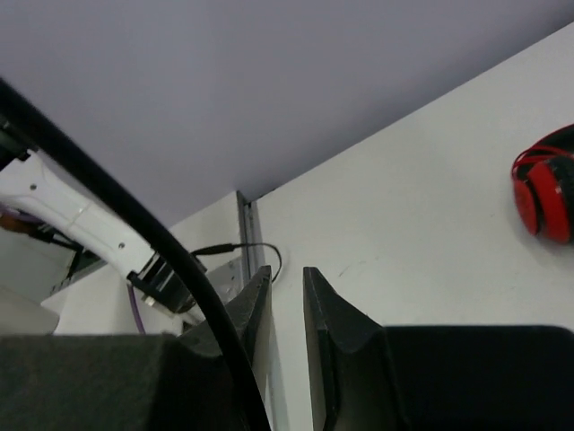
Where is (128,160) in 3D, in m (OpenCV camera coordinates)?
(-0.311, -0.110, 0.670)

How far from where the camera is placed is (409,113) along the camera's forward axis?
68.8cm

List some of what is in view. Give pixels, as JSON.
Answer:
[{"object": "black cable", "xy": [157, 235]}]

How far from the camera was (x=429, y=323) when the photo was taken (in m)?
0.394

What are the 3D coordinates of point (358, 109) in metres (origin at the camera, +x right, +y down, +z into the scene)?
(0.127, -0.207, 0.667)

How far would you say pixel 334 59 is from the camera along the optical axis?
0.600 meters

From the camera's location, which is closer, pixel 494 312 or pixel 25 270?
pixel 494 312

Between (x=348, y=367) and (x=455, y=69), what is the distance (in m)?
0.730

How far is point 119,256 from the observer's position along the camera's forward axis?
426 mm

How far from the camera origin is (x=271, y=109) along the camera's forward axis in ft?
2.105

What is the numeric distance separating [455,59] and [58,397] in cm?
74.6

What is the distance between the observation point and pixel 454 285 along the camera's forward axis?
40.7 centimetres

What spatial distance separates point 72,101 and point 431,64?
630 millimetres

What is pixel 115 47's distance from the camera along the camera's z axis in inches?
21.20

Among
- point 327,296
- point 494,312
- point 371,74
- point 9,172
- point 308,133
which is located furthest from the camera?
point 308,133

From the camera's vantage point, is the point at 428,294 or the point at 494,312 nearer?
the point at 494,312

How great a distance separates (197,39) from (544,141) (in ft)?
1.660

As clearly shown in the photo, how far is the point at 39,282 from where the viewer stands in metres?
2.620
